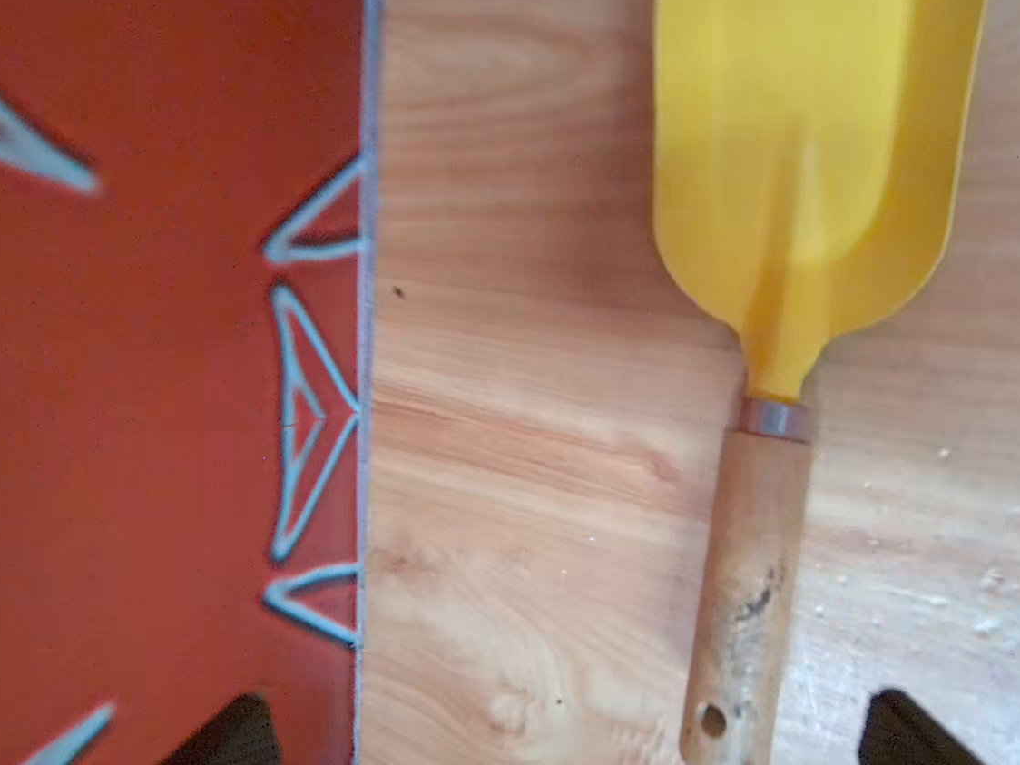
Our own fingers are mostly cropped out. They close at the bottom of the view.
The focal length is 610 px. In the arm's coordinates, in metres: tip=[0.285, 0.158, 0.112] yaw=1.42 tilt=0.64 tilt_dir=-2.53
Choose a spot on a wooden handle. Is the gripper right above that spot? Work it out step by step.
Wooden handle: at (755, 521)
Going straight down, the gripper lands at: (706, 556)
Gap right in the picture ≈ 0.018 m
Gap up in the picture ≈ 0.017 m
Picture right, in the arm's axes = (cos(yaw), sin(yaw)) = (cos(1.42), sin(1.42)) = (0.150, 0.989)
Picture up, in the arm's axes = (-sin(yaw), cos(yaw)) = (-0.989, 0.150)
Move = gap right * picture right + gap up * picture up = 0.018 * (0.150, 0.989) + 0.017 * (-0.989, 0.150) = (-0.014, 0.020) m
Target = tip + move = (0.285, 0.158) + (-0.014, 0.020) = (0.271, 0.178) m
Distance to move = sqrt((-0.014)^2 + 0.020^2) = 0.024 m
Lined up (within 0.02 m)? 0.024 >= 0.02, so no
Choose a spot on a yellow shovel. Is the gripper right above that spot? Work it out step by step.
Yellow shovel: at (816, 18)
Going straight down, the gripper lands at: (706, 556)
Gap right in the picture ≈ 0.030 m
Gap up in the picture ≈ 0.129 m
Picture right, in the arm's axes = (cos(yaw), sin(yaw)) = (cos(1.42), sin(1.42)) = (0.150, 0.989)
Picture up, in the arm's axes = (-sin(yaw), cos(yaw)) = (-0.989, 0.150)
Move = gap right * picture right + gap up * picture up = 0.030 * (0.150, 0.989) + 0.129 * (-0.989, 0.150) = (-0.123, 0.049) m
Target = tip + move = (0.285, 0.158) + (-0.123, 0.049) = (0.162, 0.207) m
Distance to move = sqrt((-0.123)^2 + 0.049^2) = 0.132 m
Lined up (within 0.02 m)? 0.132 >= 0.02, so no
